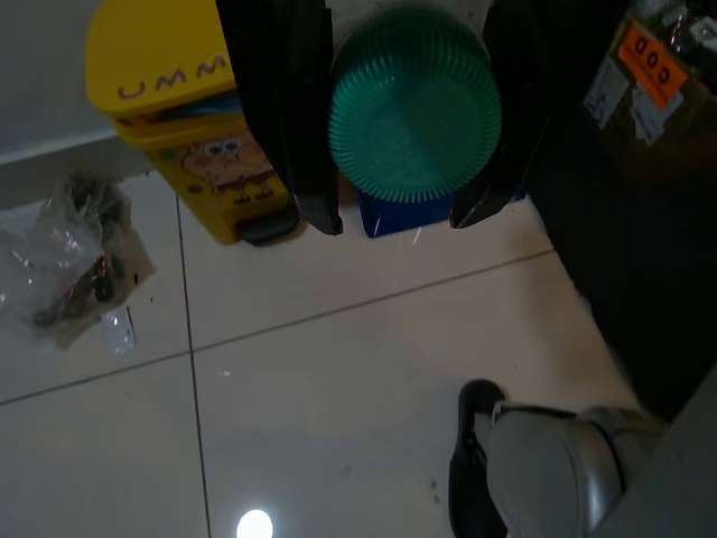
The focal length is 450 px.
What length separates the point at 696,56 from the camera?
0.58 m

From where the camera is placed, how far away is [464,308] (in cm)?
62.6

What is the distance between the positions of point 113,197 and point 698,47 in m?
0.87

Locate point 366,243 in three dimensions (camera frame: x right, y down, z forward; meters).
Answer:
(0.012, -0.052, 0.669)

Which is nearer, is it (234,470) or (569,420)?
(569,420)

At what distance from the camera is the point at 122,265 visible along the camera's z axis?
2.157ft

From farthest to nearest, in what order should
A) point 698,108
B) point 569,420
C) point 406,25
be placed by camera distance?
point 698,108 > point 569,420 > point 406,25

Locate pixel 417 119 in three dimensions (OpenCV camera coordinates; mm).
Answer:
(9, -25, 69)

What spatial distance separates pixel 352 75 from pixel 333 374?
557mm

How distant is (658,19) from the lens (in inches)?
23.27

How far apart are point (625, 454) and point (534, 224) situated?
1.629 feet

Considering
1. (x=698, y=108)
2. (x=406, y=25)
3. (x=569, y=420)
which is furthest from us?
(x=698, y=108)

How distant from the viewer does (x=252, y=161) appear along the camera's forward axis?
50.8 cm

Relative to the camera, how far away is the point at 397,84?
0.217 feet

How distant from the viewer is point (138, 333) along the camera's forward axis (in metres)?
0.63

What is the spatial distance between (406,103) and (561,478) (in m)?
0.24

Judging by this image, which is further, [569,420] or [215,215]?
[215,215]

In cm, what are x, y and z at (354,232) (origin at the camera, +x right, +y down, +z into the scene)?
(-0.6, -6.9, 67.6)

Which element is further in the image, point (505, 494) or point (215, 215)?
point (215, 215)

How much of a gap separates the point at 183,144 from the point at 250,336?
0.28 meters

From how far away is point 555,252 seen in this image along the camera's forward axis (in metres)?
0.65

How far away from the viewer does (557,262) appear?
2.101ft

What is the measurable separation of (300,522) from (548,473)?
1.267 feet
